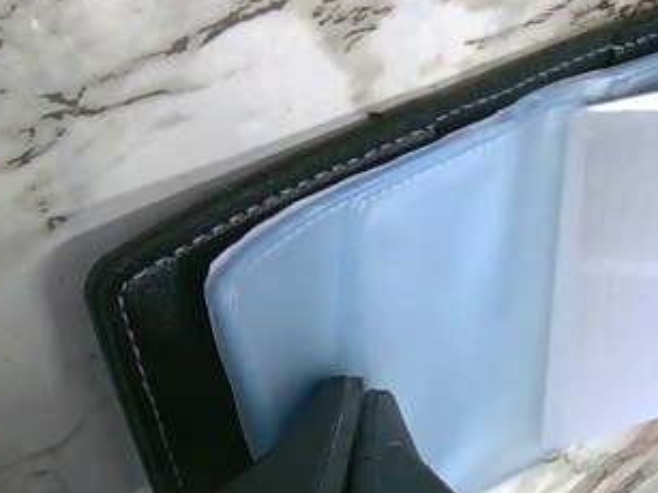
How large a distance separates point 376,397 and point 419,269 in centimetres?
2.2

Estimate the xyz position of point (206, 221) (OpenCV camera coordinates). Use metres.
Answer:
(-0.016, -0.003, 0.114)

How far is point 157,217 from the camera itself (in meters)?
0.113

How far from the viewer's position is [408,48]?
0.125 meters

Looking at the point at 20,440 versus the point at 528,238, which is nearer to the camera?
the point at 20,440

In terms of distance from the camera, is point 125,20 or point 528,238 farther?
point 528,238

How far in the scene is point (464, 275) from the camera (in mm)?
144

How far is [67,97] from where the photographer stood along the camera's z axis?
98mm

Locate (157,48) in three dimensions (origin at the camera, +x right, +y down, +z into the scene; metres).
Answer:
(-0.020, -0.023, 0.101)

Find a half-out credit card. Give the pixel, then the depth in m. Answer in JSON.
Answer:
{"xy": [650, 254], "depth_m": 0.166}

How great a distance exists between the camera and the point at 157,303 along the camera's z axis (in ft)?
0.372

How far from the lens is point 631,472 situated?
28.8 centimetres

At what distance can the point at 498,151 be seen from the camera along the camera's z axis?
135 millimetres

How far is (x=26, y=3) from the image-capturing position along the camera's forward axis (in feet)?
0.296

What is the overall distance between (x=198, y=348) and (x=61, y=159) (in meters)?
0.034

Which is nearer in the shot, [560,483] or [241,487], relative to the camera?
[241,487]

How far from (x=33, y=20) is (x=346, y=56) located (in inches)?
1.70
